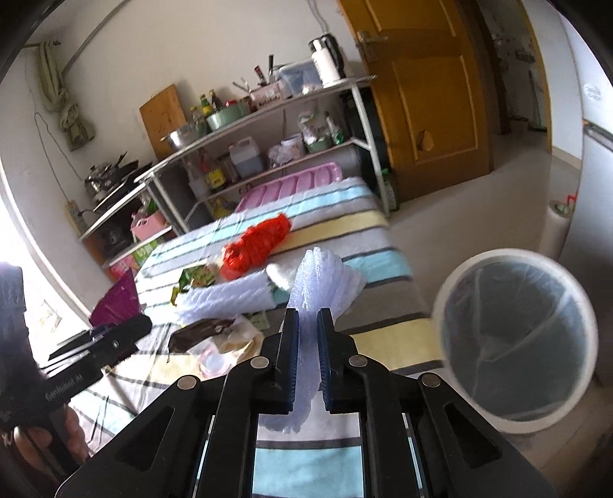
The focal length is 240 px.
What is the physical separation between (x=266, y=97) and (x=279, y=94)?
0.214 feet

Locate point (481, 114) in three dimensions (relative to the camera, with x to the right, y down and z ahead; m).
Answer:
(1.071, -0.875, 0.929)

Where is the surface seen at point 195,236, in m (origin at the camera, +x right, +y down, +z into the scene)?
(-0.267, -0.051, 0.530)

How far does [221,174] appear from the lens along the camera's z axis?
1.230 metres

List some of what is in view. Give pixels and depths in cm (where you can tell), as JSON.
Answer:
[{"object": "white foam net", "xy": [318, 279]}, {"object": "clear packet", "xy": [213, 358]}, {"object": "white trash bin", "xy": [517, 344]}, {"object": "table", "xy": [382, 340], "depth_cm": 19.0}, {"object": "brown wrapper", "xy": [199, 331], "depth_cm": 20.5}]

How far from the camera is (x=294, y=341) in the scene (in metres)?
0.094

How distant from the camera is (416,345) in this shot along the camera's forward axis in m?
0.174

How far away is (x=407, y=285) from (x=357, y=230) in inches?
4.92

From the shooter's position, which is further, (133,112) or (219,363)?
(133,112)

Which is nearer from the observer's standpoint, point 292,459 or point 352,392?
point 352,392

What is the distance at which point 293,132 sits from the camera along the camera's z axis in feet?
4.169

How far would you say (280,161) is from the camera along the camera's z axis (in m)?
1.224

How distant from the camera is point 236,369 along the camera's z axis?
0.073 meters

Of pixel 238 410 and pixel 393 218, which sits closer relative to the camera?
pixel 238 410

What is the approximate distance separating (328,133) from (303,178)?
31.8 centimetres

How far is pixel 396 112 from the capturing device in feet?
3.142

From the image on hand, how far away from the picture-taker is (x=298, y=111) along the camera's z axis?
1.205m

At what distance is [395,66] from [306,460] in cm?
134.9
